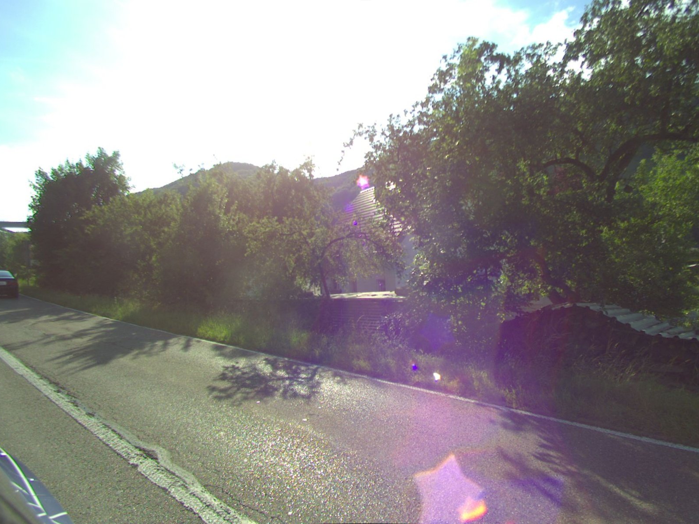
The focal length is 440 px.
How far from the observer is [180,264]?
14813 mm

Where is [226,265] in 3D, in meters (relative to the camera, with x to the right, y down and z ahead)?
(-4.21, 0.13, 15.28)

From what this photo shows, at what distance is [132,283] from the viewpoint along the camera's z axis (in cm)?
2251

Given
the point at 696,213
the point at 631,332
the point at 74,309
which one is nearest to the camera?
the point at 631,332

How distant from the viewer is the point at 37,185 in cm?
2569

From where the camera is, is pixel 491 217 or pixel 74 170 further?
pixel 74 170

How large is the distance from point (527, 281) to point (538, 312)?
2210 mm

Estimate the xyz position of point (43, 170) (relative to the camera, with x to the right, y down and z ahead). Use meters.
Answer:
(-18.04, -5.21, 26.52)

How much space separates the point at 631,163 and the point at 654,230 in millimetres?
1583

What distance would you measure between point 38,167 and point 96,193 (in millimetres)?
3145

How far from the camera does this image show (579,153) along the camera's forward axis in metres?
8.79

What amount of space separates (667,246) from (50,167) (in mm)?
31915

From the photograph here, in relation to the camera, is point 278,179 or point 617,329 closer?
point 617,329

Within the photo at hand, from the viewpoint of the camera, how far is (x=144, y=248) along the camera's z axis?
2458 cm

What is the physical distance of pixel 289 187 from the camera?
2077 centimetres

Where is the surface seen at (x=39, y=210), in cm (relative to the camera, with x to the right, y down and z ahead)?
(-1802, -290, 2616)

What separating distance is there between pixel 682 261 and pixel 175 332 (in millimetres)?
10796

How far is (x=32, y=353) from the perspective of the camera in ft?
26.3

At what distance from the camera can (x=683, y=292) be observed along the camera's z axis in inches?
301

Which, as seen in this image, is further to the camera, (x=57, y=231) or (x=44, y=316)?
(x=57, y=231)

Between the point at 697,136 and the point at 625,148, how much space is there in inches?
105

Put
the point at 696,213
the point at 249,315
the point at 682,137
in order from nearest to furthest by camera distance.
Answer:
the point at 682,137 < the point at 696,213 < the point at 249,315

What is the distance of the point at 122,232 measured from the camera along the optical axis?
72.0 feet
